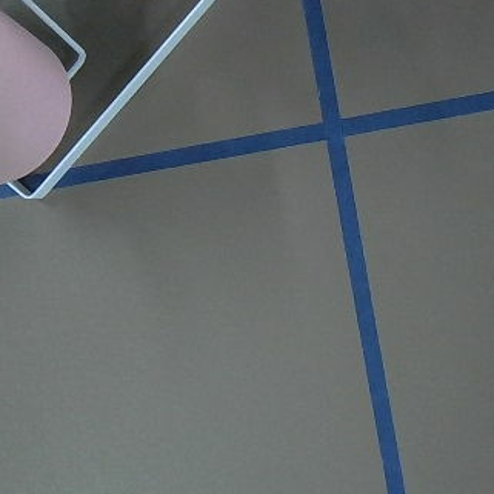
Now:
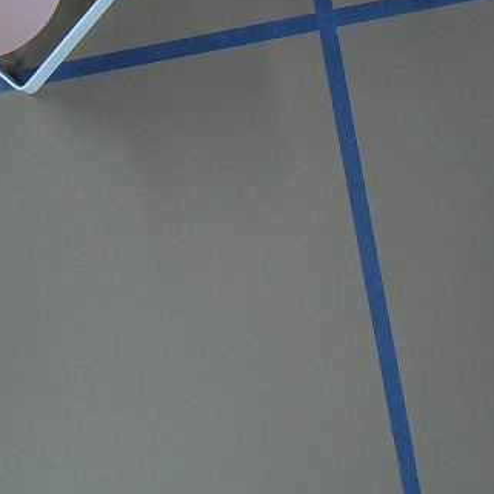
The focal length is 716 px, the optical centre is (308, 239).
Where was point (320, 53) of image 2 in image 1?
[327, 162]
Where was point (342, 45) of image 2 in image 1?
[349, 155]
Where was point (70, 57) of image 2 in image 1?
[77, 164]
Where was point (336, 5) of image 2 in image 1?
[343, 115]
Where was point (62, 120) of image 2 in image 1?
[70, 226]
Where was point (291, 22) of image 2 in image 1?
[299, 131]
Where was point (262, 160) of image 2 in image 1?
[268, 268]
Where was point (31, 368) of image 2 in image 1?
[38, 469]
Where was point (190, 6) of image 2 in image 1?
[198, 114]
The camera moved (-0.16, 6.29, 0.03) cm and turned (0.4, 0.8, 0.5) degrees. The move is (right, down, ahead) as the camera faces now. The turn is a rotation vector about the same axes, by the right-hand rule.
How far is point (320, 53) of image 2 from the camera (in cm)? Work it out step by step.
Same point in image 1: (327, 162)
Lens distortion: small
Corrected for the turn = (327, 162) rotated by (-0.4, -0.8, -0.5) degrees = (316, 167)
Shift in y = 167 - 53 = 114 px
Pixels from centre = 167 - 239 = -72 px
Depth = (focal length * move down - pixels from centre * move ahead) / shift = (716 * 6.29 - (-72) * 0.03) / 114 = (4503.64 - (-2.16)) / 114 = 4505.8 / 114 = 39.5 cm
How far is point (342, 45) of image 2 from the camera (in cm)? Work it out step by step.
Same point in image 1: (349, 155)
Lens distortion: small
Corrected for the turn = (349, 155) rotated by (-0.4, -0.8, -0.5) degrees = (338, 160)
Shift in y = 160 - 45 = 115 px
Pixels from centre = 160 - 239 = -79 px
Depth = (focal length * move down - pixels from centre * move ahead) / shift = (716 * 6.29 - (-79) * 0.03) / 115 = (4503.64 - (-2.37)) / 115 = 4506.01 / 115 = 39.2 cm
